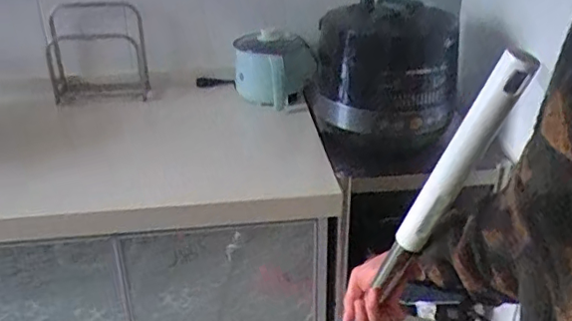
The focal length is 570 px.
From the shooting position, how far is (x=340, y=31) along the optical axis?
1150 mm

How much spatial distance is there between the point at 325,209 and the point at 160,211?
12.08 inches

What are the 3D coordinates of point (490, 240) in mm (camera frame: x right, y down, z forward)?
(185, 72, 517)

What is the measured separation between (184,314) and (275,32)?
0.697 meters

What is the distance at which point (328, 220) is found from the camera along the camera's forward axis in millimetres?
1109

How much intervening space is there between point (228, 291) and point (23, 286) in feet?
1.309

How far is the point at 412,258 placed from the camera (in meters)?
0.598

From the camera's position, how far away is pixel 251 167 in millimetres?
1486

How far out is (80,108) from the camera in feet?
5.055

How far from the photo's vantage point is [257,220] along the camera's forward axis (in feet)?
3.483

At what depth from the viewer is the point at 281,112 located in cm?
144.9

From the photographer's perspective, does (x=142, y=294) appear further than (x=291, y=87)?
No

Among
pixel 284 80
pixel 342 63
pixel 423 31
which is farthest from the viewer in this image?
pixel 284 80

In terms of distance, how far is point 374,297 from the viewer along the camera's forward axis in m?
0.619

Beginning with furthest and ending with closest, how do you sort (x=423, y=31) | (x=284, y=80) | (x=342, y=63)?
(x=284, y=80) > (x=342, y=63) > (x=423, y=31)

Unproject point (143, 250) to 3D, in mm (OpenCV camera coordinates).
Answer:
(-273, 173, 1102)

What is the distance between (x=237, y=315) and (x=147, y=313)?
0.192 m

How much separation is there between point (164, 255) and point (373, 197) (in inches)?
16.74

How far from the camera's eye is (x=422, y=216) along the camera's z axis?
55.3 cm

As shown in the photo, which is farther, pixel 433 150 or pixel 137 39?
pixel 137 39

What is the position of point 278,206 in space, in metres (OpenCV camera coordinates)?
(-0.014, 0.086, 1.060)

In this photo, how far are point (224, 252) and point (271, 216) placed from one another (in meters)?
0.170

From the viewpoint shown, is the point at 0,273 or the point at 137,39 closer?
the point at 0,273
